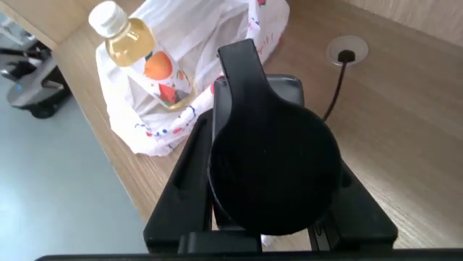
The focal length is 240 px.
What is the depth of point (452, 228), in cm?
24.1
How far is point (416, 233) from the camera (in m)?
0.247
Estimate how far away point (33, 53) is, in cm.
165.7
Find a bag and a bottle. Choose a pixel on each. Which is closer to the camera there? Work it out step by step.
Bag: pixel (215, 22), depth ≈ 44.9 cm
Bottle: pixel (137, 53), depth ≈ 29.8 cm
Depths: 29.8 < 44.9
Answer: bottle
